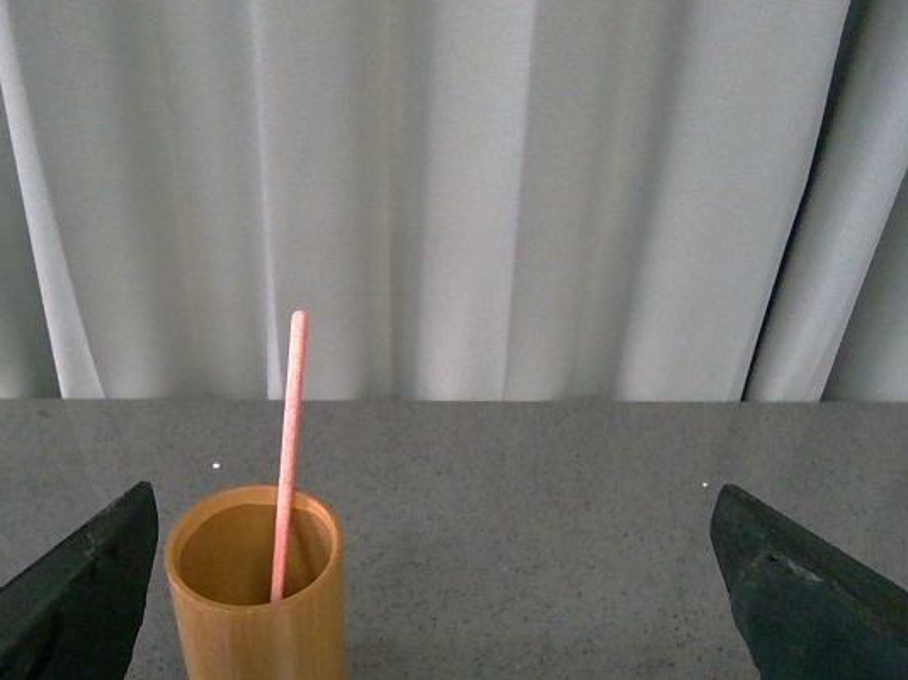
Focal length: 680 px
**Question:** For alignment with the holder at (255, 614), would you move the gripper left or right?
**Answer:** Left.

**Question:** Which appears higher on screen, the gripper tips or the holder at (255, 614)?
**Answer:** The gripper tips.

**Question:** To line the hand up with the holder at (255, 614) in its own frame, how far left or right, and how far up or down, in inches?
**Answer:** Left 2.1 inches, then down 6.4 inches.

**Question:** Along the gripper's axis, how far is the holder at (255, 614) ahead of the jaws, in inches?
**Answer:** Approximately 4.3 inches.

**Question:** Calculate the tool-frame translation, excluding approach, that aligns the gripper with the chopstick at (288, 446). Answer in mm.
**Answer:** Left 45 millimeters, then down 131 millimeters.

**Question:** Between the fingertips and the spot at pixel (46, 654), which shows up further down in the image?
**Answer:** The spot at pixel (46, 654).

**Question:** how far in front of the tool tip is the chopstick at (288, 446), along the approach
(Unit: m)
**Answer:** Approximately 0.180 meters.

